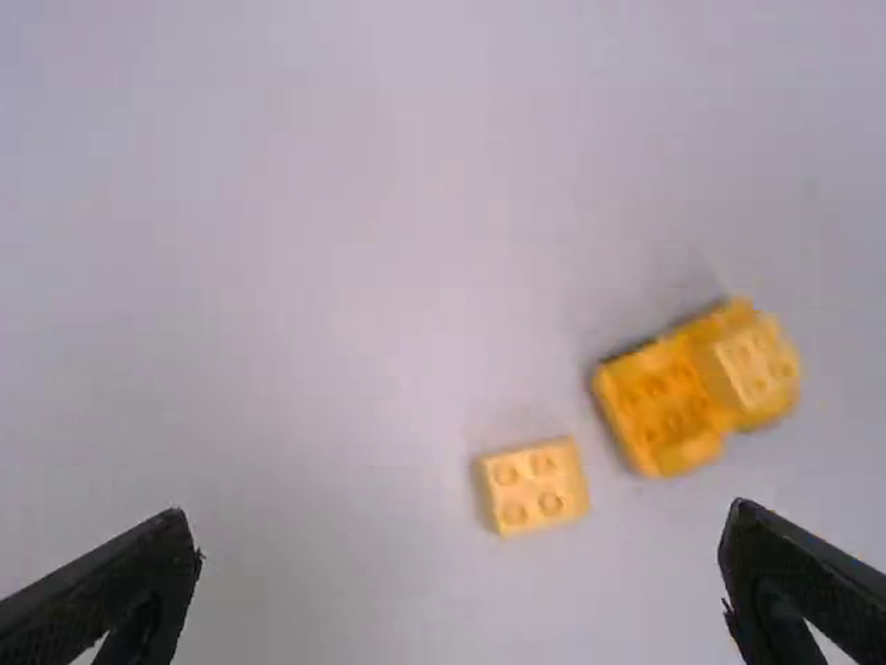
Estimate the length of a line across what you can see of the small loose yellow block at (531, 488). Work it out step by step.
Physical span ≈ 3.5 cm
Edges: (522, 444), (540, 528)
Apparent span = √((540 − 522)² + (528 − 444)²) = 86 px
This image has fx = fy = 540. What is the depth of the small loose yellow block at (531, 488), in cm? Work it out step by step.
Distance from the camera = focal length × physical span ÷ apparent span = 540 × 3.5 ÷ 86 = 22.0 cm
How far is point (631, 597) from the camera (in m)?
0.243
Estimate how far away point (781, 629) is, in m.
0.081
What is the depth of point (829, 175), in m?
0.323
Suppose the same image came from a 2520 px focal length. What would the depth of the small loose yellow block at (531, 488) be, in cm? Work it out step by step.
Distance from the camera = focal length × physical span ÷ apparent span = 2520 × 3.5 ÷ 86 = 102.6 cm
